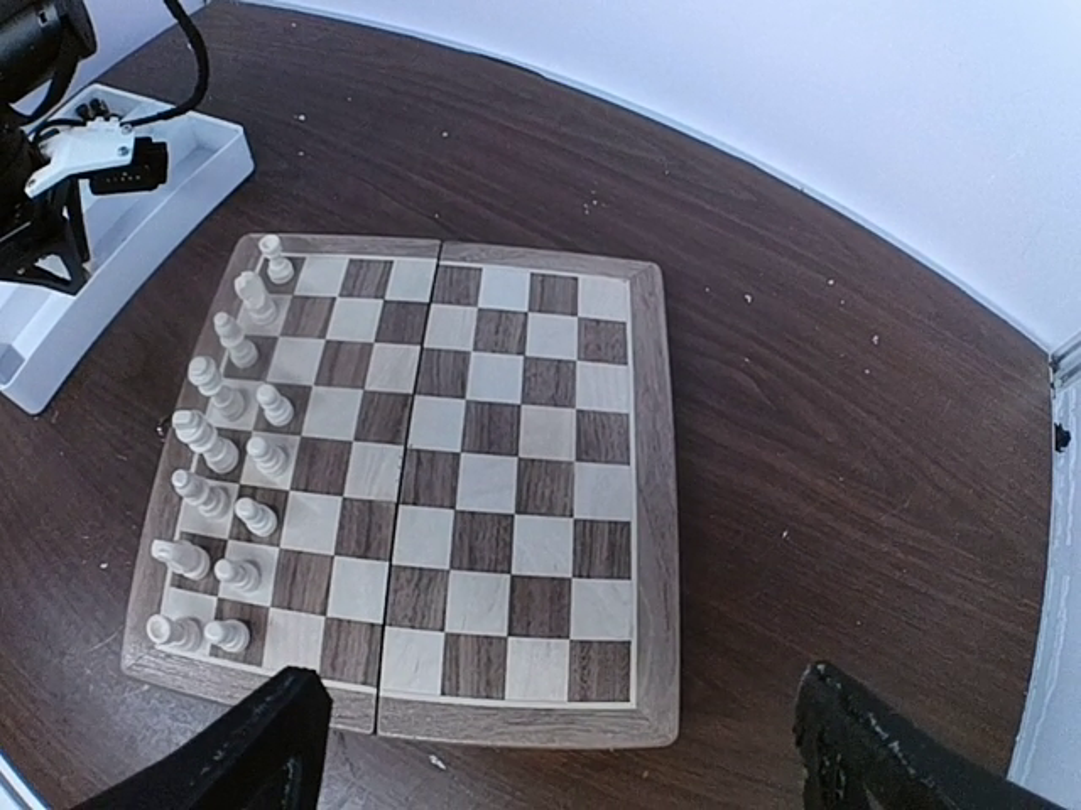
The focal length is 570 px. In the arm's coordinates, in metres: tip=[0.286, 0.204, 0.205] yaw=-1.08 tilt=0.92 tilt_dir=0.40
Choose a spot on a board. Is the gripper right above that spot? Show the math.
Board: pixel (467, 564)
Where the gripper would land: (517, 694)
Gap right in the image ≈ -0.024 m
Gap up in the image ≈ 0.063 m
Image right, in the arm's axes = (cos(yaw), sin(yaw)) = (cos(-1.08), sin(-1.08)) = (0.471, -0.882)
Image up, in the arm's axes = (-sin(yaw), cos(yaw)) = (0.882, 0.471)
Move = gap right · image right + gap up · image up = -0.024 · (0.471, -0.882) + 0.063 · (0.882, 0.471) = (0.044, 0.051) m
Target = tip + move = (0.286, 0.204) + (0.044, 0.051) = (0.330, 0.255) m
Distance to move = √(0.044² + 0.051²) = 0.067 m
Lined up (within 0.02 m)? 0.067 ≥ 0.02, so no
